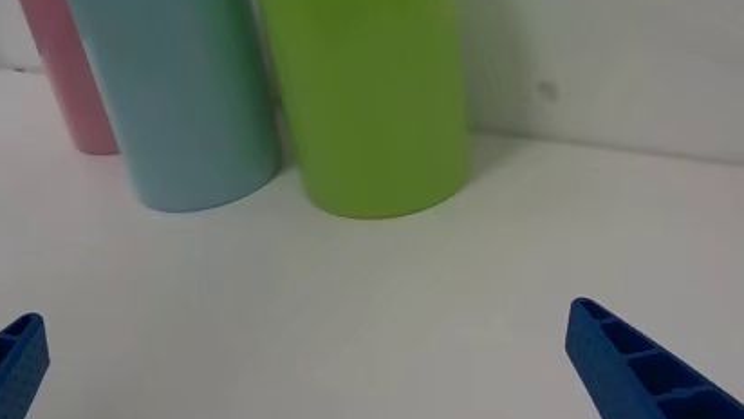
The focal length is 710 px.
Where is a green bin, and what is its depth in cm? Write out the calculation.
Location: (363, 35)
Opposite edges: (277, 74), (458, 52)
Size in pixels = √((458 - 277)² + (74 - 52)²) = 182 px
Real size ≈ 13.4 cm
Distance from the camera = focal length × real size / size in pixels = 710 × 13.4 / 182 = 52.3 cm
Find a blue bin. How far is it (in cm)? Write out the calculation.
Location: (174, 46)
Opposite edges: (101, 94), (260, 51)
Size in pixels = √((260 - 101)² + (94 - 51)²) = 165 px
Real size ≈ 13.9 cm
Distance from the camera = focal length × real size / size in pixels = 710 × 13.9 / 165 = 59.8 cm
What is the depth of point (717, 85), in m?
0.499
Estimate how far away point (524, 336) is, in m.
0.414
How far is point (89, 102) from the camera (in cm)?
74.3
